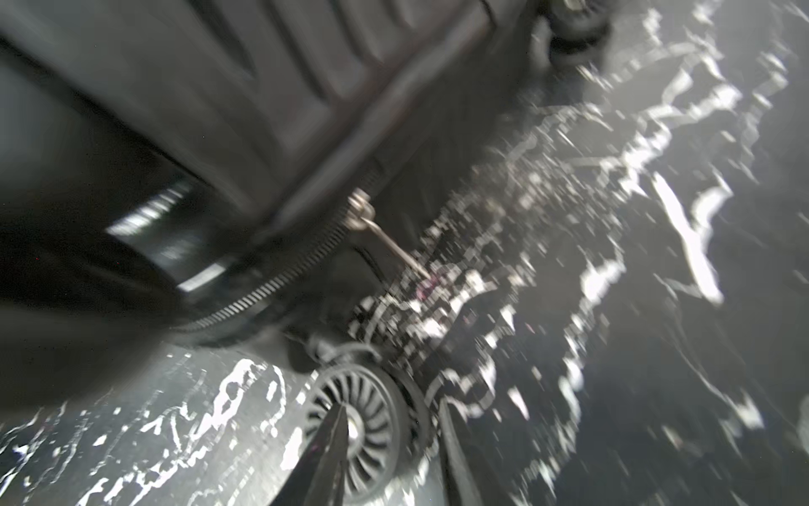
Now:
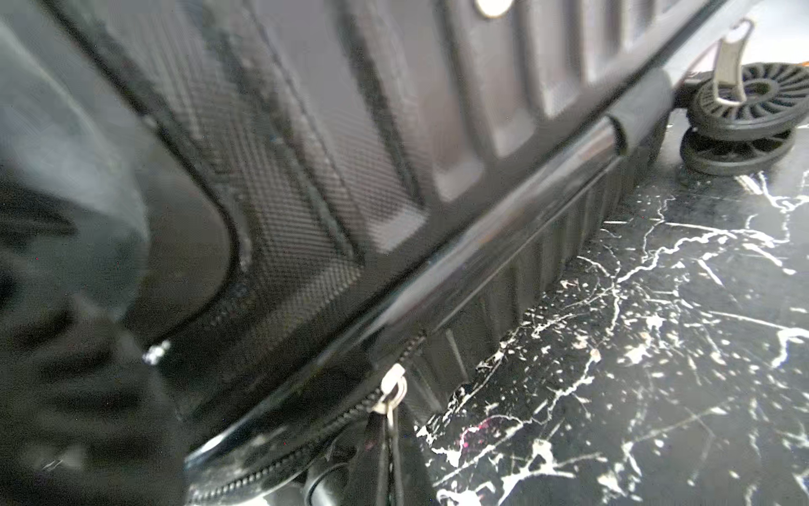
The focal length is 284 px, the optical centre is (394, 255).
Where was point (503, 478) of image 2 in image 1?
[451, 304]
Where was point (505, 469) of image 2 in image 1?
[452, 298]
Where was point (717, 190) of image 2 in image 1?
[567, 81]
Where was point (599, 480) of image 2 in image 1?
[512, 283]
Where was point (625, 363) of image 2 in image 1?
[519, 209]
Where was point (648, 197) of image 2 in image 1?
[528, 96]
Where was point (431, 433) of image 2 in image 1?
[396, 298]
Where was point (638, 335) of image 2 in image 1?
[526, 189]
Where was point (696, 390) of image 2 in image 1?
[562, 213]
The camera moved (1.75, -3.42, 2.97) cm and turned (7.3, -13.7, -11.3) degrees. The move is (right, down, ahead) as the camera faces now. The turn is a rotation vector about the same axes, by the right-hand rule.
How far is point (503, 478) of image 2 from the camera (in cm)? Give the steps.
In image 1: (451, 304)
Lens distortion: small, but non-square pixels can throw off triangulation
Depth by eye ≈ 13.0 cm
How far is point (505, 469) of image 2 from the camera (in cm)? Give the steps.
In image 1: (452, 298)
Lens distortion: small, but non-square pixels can throw off triangulation
Depth by eye ≈ 13.2 cm
